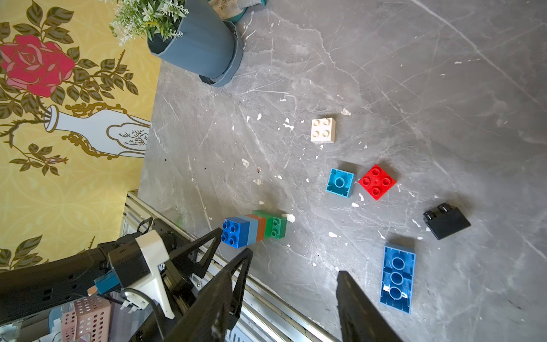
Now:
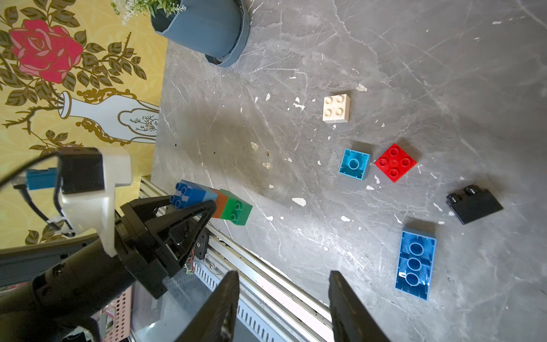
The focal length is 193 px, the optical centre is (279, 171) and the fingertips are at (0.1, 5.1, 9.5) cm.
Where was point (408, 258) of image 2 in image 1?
[391, 272]
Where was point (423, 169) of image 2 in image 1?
[402, 188]
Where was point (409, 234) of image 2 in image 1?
[391, 249]
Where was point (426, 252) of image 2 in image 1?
[407, 266]
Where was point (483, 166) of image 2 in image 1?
[454, 186]
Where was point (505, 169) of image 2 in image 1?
[472, 189]
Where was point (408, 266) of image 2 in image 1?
[391, 280]
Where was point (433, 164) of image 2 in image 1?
[411, 183]
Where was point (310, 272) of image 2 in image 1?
[299, 288]
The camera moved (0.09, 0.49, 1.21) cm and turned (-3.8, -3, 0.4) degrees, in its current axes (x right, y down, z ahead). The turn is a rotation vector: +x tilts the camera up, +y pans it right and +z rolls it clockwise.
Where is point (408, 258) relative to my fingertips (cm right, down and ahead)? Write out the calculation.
Same point in image 1: (391, 272)
Lens distortion: small
Corrected for the turn = (391, 272) rotated by (3.8, 3, -0.4) degrees = (402, 258)
Disparity in x = 402 − 408 = -6 px, too small to triangulate
Depth ≈ 21.6 cm
Right of the camera ≈ 14.5 cm
Down from the camera ≈ 9.1 cm
From the fingertips = (right, down, depth) − fingertips = (14.5, 9.1, 21.6) − (0.1, 5.1, 9.5) = (14.4, 4.0, 12.1) cm
Is that point where the fingertips would close? no
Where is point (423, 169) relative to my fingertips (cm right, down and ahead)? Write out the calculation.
Same point in image 1: (402, 188)
Lens distortion: small
Corrected for the turn = (402, 188) rotated by (3.8, 3, -0.4) degrees = (416, 175)
Disparity in x = 416 − 423 = -7 px, too small to triangulate
Depth ≈ 22.7 cm
Right of the camera = (x − centre x) × depth / focal length = (423 − 279) × 22.7 / 193 = 16.9 cm
Down from the camera = (y − centre y) × depth / focal length = (169 − 171) × 22.7 / 193 = -0.2 cm
From the fingertips = (right, down, depth) − fingertips = (16.9, -0.2, 22.7) − (0.1, 5.1, 9.5) = (16.8, -5.3, 13.2) cm
Is that point where the fingertips would close? no
